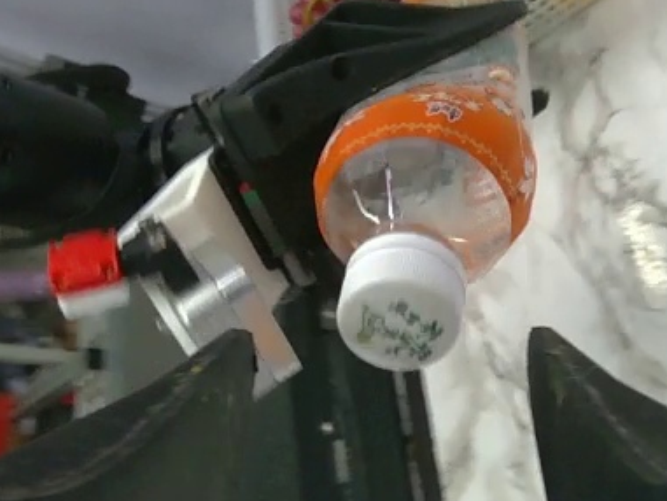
> From the camera's point of view, which is nearer: the spot at pixel <216, 179> or the spot at pixel <90, 345>?
Of the spot at pixel <216, 179> and the spot at pixel <90, 345>, the camera is closer to the spot at pixel <216, 179>.
> Which one's nearer, the spot at pixel <95, 431> or the spot at pixel <561, 41>?
The nearer to the camera, of the spot at pixel <95, 431> and the spot at pixel <561, 41>, is the spot at pixel <95, 431>.
> Which lies at a shorter distance from the camera: the spot at pixel <37, 494> or the spot at pixel <454, 69>?
Between the spot at pixel <37, 494> and the spot at pixel <454, 69>, the one that comes first in depth is the spot at pixel <37, 494>.
